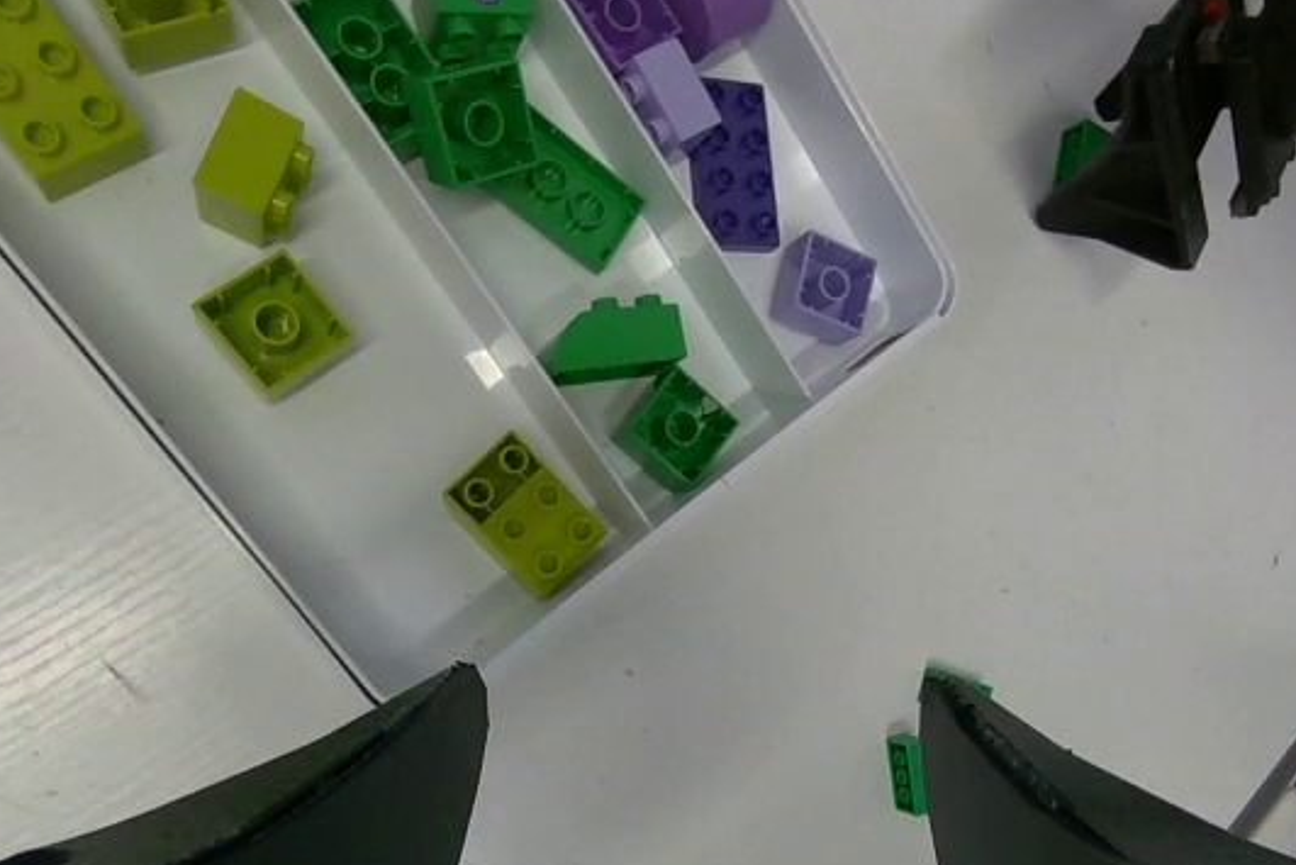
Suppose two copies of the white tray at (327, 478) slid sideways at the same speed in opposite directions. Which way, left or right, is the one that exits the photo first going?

Left

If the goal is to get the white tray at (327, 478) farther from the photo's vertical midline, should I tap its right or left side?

Right

